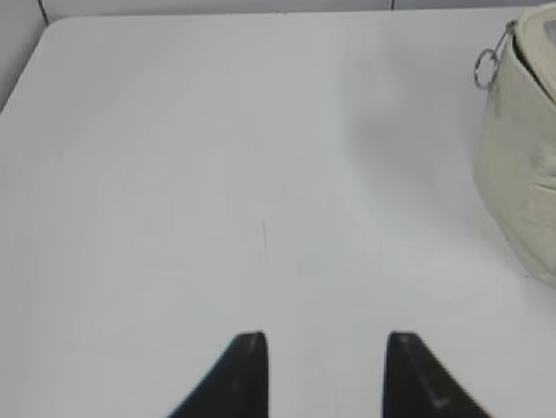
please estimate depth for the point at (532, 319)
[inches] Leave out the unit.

16.4

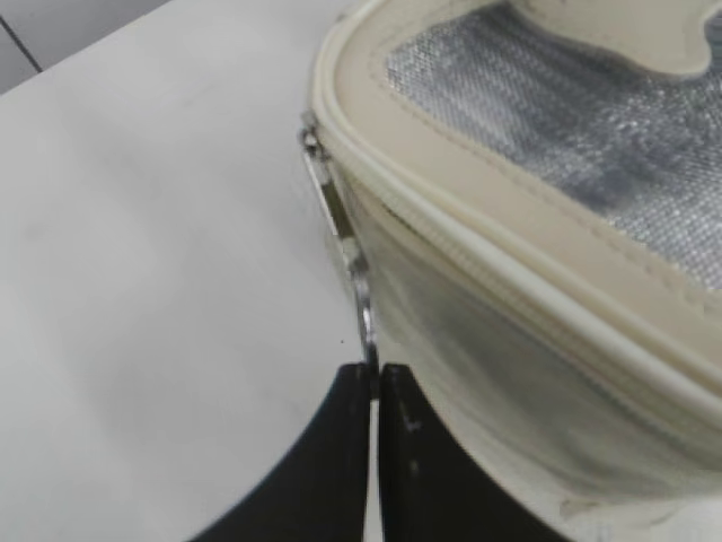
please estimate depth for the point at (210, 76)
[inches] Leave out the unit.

13.7

